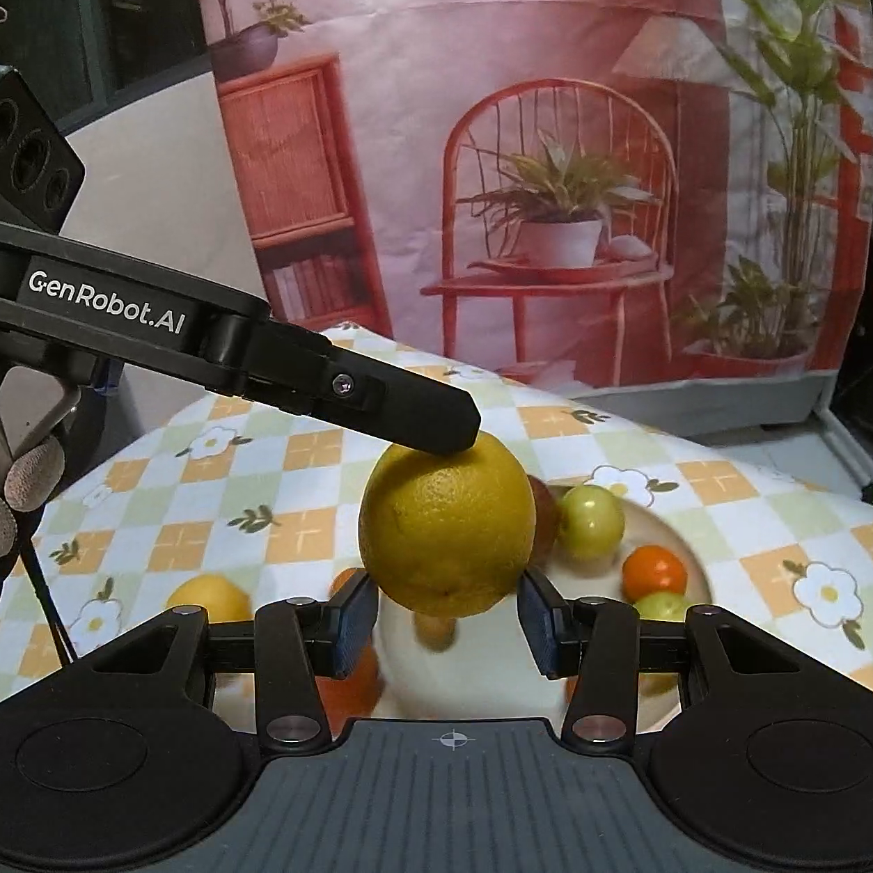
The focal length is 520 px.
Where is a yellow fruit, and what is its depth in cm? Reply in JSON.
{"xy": [445, 528], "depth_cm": 12.1}
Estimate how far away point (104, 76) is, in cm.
85.2
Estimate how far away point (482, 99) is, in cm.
67.4
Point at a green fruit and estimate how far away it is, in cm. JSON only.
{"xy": [593, 522], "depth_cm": 30.5}
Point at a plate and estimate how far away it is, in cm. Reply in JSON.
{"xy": [484, 676], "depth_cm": 27.3}
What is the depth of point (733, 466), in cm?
39.0
